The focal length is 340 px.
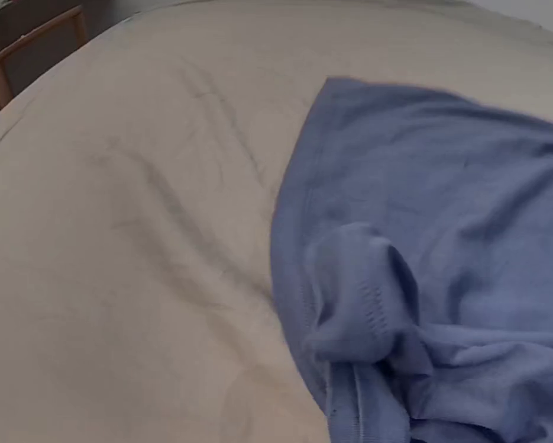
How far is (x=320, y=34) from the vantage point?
0.47 m

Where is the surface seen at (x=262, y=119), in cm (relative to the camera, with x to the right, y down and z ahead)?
(-1.6, -8.7, 28.7)

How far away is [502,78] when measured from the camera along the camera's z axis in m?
0.36

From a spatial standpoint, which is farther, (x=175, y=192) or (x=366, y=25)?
(x=366, y=25)

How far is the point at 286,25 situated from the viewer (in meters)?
0.53

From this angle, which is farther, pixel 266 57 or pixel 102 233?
pixel 266 57

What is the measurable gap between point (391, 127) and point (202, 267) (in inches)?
7.24

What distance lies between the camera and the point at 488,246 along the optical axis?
0.556 ft

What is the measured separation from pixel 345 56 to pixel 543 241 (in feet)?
1.06

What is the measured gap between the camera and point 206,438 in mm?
123

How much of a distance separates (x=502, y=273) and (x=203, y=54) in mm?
456

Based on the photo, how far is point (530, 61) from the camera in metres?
0.45

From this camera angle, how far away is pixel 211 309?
0.17m

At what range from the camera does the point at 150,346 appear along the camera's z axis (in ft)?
0.52

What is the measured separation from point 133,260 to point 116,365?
0.06 meters

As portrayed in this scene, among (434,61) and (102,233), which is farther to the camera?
(434,61)

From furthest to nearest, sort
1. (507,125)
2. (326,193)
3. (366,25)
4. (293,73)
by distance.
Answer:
(366,25) > (293,73) > (507,125) > (326,193)

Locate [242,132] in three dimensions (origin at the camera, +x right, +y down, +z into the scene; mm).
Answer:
(-30, -72, 274)

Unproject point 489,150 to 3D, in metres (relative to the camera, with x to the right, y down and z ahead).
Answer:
(0.167, -0.067, 0.237)

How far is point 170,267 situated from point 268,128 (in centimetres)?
14.1

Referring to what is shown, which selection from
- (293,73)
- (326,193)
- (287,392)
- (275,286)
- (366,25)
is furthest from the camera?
(366,25)

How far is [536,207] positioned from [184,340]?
0.784 feet

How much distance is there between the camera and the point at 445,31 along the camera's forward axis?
0.52m
